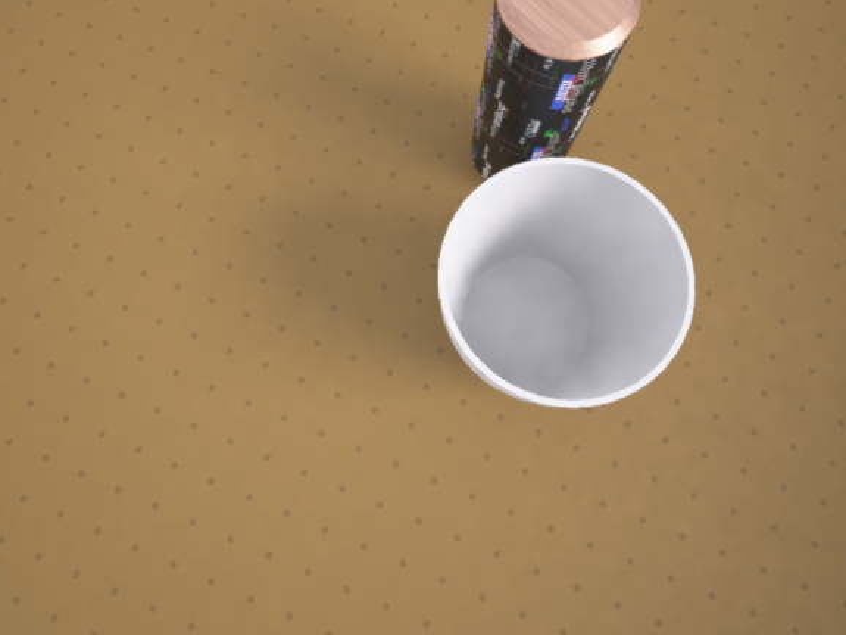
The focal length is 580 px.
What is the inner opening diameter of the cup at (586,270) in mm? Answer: 93mm.
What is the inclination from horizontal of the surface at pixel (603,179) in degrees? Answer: 88°.
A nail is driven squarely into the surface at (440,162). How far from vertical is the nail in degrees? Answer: 0°.
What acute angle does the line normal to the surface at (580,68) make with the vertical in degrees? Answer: 90°.
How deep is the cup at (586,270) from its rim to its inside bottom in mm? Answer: 93mm.
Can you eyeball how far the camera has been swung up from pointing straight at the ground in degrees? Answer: 10°.
